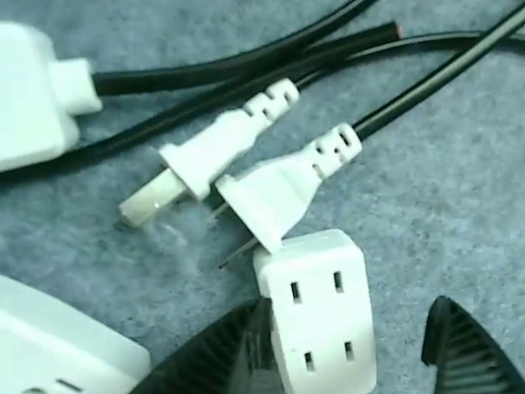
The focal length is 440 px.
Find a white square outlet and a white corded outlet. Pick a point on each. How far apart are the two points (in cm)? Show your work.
White square outlet: pixel (48, 364), depth ~ 9.8 cm
White corded outlet: pixel (15, 87), depth ~ 8.6 cm
Offset across the image ~ 5.7 cm
Depth offset = 9.8 - 8.6 = 1.2 cm
Straight-line distance = sqrt(offset across the image**2 + depth offset**2) = sqrt(5.7**2 + 1.2**2) = 5.8 cm
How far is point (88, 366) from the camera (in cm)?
10.2
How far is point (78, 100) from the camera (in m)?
0.093
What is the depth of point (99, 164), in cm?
11.1
